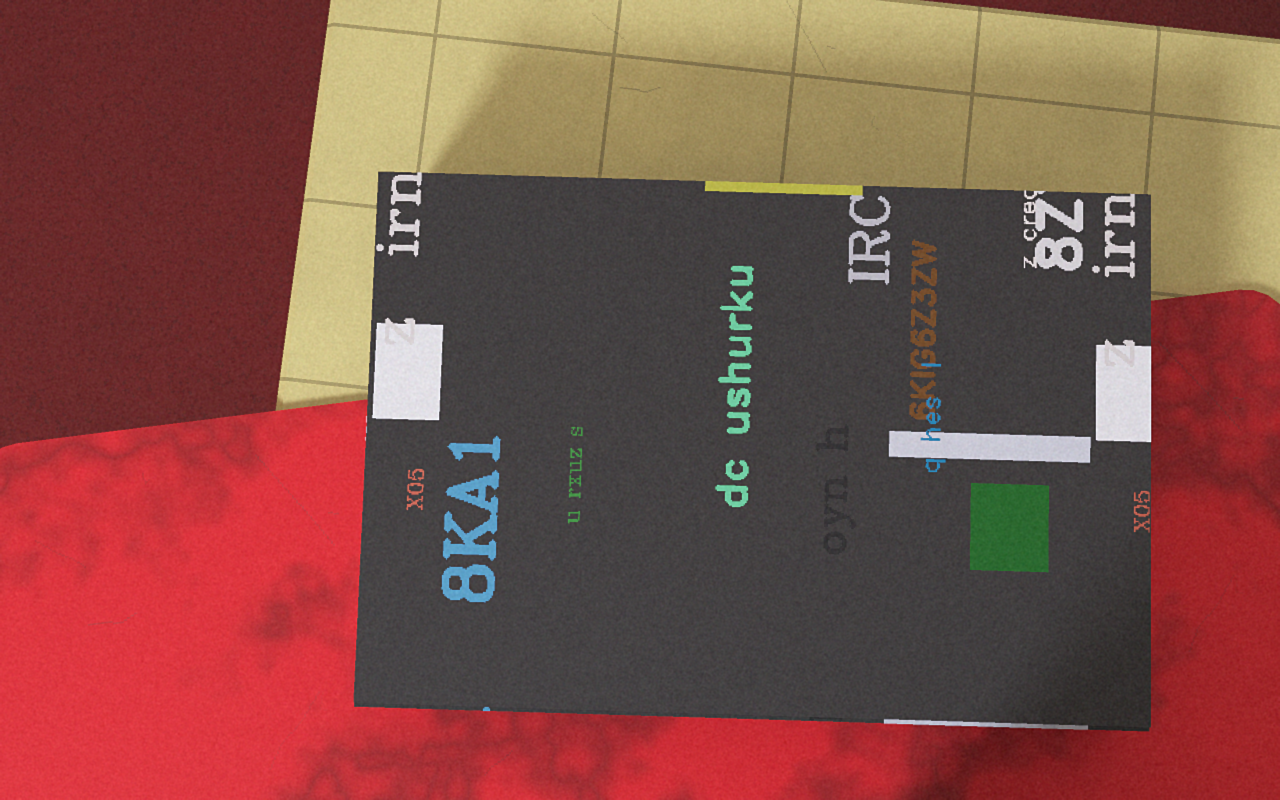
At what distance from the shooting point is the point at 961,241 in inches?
16.20

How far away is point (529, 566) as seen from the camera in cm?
40.4

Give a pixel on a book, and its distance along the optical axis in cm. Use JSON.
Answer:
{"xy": [758, 452], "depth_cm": 40.6}

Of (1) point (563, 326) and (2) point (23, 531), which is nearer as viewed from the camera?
(1) point (563, 326)

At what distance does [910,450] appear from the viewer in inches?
16.00

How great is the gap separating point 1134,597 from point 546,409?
143mm

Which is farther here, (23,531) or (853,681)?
(23,531)

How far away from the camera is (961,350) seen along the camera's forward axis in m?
0.41

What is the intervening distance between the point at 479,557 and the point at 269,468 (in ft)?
0.23

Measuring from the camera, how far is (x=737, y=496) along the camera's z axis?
0.41 m

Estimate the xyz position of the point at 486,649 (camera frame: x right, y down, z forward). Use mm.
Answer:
(-35, 58, 402)

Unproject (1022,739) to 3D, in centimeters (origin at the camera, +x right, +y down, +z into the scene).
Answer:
(9.5, 8.4, 43.2)

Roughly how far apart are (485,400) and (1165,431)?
0.17m

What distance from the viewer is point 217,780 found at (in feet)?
1.41

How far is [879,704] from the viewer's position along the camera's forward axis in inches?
15.77

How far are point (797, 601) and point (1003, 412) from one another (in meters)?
0.07

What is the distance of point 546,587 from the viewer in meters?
0.40
